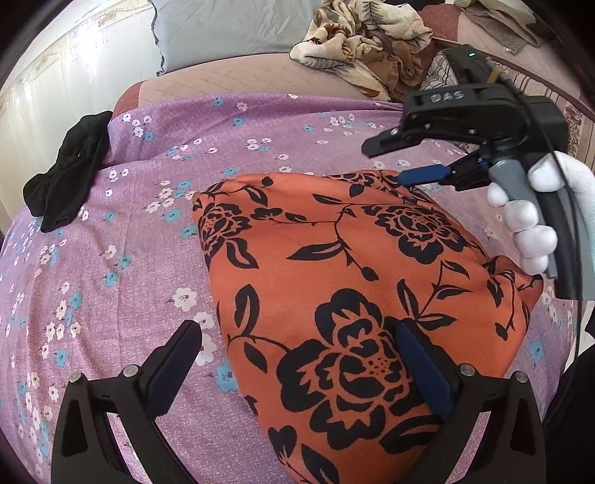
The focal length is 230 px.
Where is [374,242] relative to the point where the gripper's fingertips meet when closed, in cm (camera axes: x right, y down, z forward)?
(5.2, -4.3, 1.4)

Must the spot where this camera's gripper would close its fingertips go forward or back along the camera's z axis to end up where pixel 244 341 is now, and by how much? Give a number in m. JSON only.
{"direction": "back", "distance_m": 0.022}

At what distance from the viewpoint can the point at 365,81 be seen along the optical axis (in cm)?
47.3

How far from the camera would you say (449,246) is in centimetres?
14.0

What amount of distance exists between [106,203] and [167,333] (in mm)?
307

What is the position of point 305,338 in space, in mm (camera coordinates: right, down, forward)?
(4, 39, 102)

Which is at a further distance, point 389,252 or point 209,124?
point 209,124

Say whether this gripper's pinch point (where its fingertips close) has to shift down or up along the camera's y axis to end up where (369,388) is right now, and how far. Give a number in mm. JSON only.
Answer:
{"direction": "down", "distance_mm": 20}

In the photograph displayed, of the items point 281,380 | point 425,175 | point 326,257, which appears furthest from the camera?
point 425,175

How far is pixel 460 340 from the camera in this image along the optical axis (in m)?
0.090

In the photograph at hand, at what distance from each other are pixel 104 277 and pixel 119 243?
55mm

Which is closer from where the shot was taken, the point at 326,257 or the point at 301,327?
the point at 301,327

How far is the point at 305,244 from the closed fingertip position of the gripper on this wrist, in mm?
43

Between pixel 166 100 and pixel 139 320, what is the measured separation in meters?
0.468

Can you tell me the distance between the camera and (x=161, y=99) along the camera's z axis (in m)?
0.353

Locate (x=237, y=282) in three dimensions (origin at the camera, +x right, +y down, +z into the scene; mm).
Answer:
(-34, 16, 129)

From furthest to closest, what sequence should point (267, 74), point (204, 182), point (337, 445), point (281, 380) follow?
point (267, 74), point (204, 182), point (281, 380), point (337, 445)

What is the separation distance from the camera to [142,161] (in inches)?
13.89

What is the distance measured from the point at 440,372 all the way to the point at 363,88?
0.679m

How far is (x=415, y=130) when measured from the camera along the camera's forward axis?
12.8 cm

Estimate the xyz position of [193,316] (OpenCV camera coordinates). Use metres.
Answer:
(-0.084, 0.049, 0.168)

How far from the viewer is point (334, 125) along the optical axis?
0.468 meters

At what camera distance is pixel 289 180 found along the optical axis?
0.226 meters

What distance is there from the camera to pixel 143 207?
27.4 cm

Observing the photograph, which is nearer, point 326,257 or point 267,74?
point 326,257

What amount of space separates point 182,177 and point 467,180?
0.392 meters

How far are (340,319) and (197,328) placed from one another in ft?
0.236
